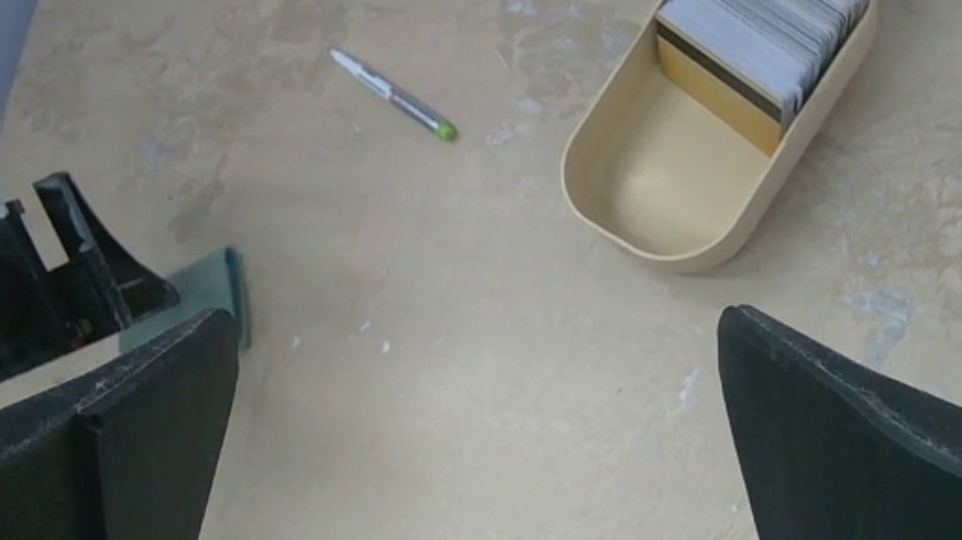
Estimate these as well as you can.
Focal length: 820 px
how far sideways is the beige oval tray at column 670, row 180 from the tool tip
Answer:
right: 10.4cm
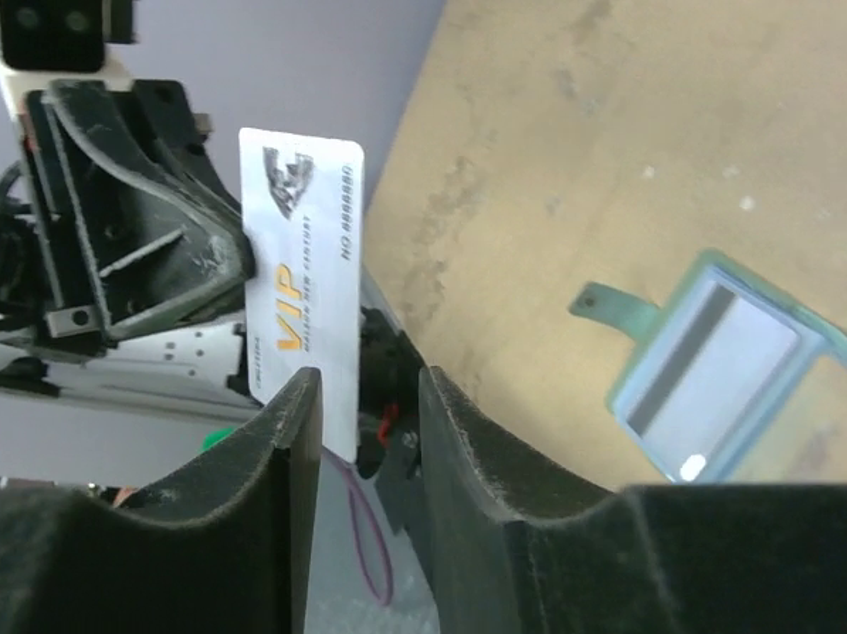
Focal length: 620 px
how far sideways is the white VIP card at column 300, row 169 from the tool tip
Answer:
left: 1.8cm
